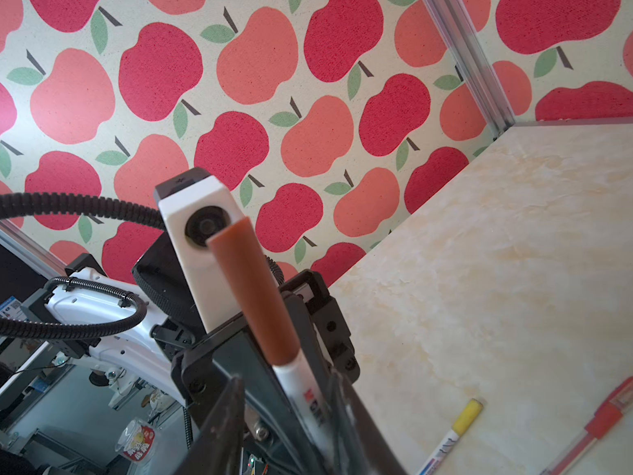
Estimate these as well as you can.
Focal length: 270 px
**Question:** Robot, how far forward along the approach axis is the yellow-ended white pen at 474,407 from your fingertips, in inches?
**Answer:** about 5.3 inches

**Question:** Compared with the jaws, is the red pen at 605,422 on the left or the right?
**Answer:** right

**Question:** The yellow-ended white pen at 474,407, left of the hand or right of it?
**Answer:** right

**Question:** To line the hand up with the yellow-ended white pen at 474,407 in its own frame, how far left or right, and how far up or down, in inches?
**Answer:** right 8.4 inches, down 8.3 inches

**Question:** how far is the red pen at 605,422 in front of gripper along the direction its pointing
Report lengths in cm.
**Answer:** about 8.7 centimetres

